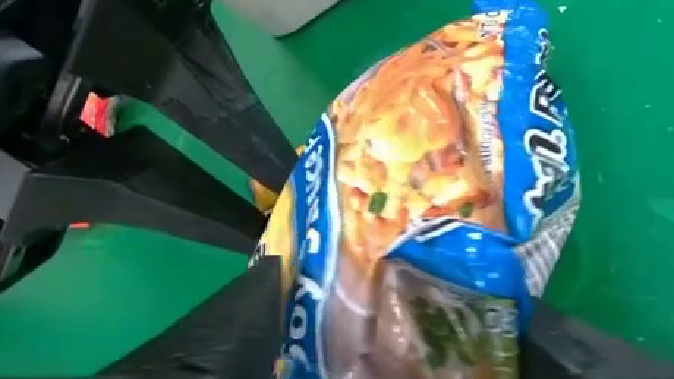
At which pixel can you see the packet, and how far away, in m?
(431,261), 0.081 m

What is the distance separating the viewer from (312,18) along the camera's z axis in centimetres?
20.7

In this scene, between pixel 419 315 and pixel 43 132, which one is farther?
pixel 43 132

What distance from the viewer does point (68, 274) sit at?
262mm

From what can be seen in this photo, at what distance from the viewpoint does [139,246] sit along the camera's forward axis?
0.735 ft

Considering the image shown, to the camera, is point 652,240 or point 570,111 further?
point 570,111

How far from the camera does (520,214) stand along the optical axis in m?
0.082

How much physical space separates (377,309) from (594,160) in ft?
0.209

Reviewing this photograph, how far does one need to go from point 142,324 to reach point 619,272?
173mm

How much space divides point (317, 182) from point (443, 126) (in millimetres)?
29

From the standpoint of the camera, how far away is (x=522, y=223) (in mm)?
82

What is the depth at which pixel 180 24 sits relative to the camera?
5.49 inches

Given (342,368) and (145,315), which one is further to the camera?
(145,315)

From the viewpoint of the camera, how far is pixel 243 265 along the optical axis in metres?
0.171

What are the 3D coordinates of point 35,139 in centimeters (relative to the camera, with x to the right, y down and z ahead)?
(-8.4, -1.4, 13.3)

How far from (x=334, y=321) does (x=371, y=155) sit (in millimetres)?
33

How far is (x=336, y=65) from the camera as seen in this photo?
0.609 feet

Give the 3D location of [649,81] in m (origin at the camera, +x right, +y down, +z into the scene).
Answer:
(0.071, -0.024, 0.111)
